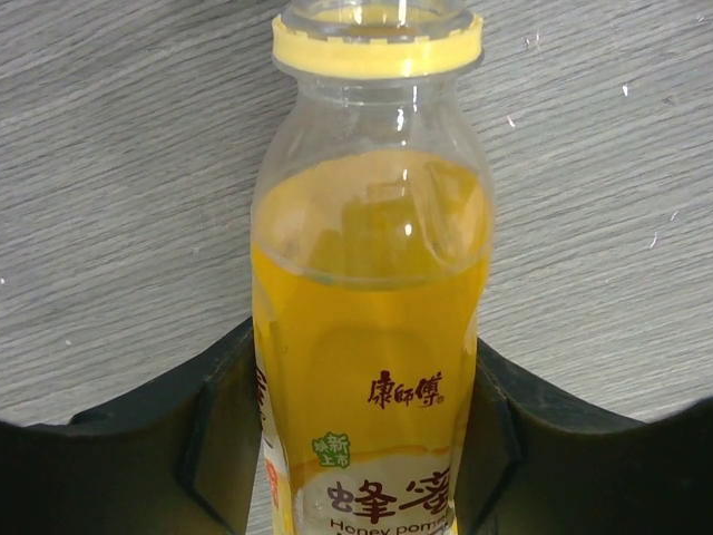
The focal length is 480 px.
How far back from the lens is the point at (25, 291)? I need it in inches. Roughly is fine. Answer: about 7 inches
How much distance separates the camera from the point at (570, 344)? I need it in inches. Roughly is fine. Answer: about 7 inches
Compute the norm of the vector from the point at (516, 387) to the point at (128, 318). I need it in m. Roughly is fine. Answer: about 0.14 metres
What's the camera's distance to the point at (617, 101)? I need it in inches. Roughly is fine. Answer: about 6 inches
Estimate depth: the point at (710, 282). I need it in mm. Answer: about 178 millimetres
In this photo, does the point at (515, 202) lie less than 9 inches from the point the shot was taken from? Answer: yes
